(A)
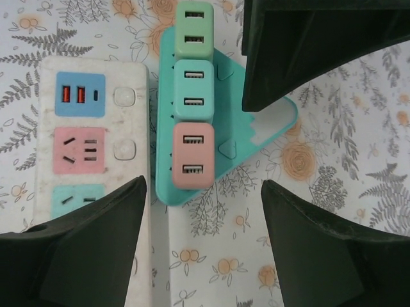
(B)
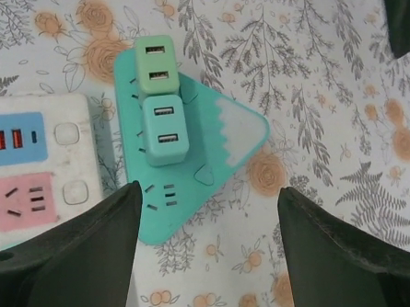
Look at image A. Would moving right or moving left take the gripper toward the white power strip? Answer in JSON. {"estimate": "left"}
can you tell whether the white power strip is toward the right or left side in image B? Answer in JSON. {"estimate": "left"}
